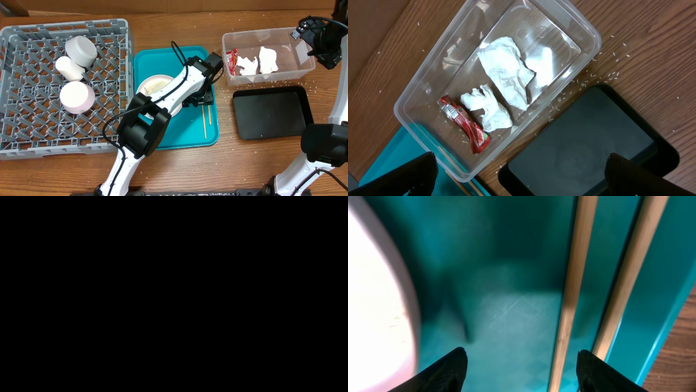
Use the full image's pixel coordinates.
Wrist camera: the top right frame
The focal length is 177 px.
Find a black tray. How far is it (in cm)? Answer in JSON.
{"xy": [593, 147], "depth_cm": 33.4}
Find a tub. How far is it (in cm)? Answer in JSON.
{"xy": [424, 93], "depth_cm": 34.1}
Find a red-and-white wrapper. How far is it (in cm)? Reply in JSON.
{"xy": [465, 122], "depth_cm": 36.6}
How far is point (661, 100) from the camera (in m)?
0.303
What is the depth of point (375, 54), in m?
0.421
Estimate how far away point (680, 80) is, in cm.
29.3
